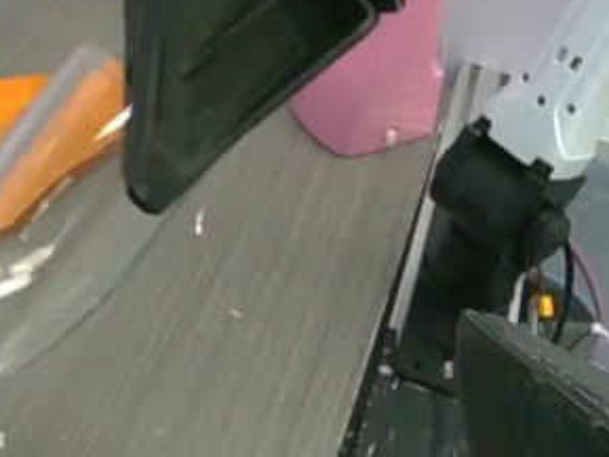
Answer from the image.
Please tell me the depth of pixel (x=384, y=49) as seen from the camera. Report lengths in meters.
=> 0.734 meters
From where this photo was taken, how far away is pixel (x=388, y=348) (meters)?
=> 0.653 meters
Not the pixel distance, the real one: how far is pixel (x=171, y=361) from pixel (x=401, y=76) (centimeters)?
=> 31.3 centimeters
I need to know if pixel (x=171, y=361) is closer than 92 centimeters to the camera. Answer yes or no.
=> Yes
